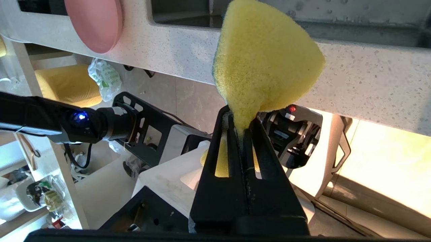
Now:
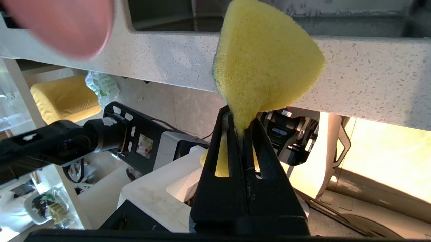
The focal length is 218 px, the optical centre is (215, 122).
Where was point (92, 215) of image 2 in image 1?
[87, 205]
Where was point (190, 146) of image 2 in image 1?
[199, 140]
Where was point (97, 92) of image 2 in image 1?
[99, 83]
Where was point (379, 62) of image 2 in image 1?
[398, 70]
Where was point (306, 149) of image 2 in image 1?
[306, 153]
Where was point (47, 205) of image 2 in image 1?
[42, 192]
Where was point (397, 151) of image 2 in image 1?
[394, 161]
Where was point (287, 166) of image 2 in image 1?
[286, 169]
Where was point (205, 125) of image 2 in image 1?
[206, 123]
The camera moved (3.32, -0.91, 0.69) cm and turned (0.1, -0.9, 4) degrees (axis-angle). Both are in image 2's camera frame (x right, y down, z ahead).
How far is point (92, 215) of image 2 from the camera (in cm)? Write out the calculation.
In image 1: (87, 205)
Lens distortion: small
With the camera's turn undone = (87, 205) rotated by (-0.1, 0.9, -4) degrees = (98, 213)
Disparity in x = 98 - 92 = 6 px, too small to triangulate
Depth ≈ 152.4 cm
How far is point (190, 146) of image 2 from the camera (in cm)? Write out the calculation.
In image 1: (199, 140)
Lens distortion: small
With the camera's turn undone = (199, 140) rotated by (-0.1, 0.9, -4) degrees = (204, 141)
Disparity in x = 204 - 190 = 14 px
Pixels from centre = 204 - 215 = -11 px
Depth = (focal length · move right - pixels from centre · move ahead) / disparity = (218 · 3.32 - (-11) · 0.69) / 14 = (723.76 - (-7.59)) / 14 = 731.35 / 14 = 52.2 cm
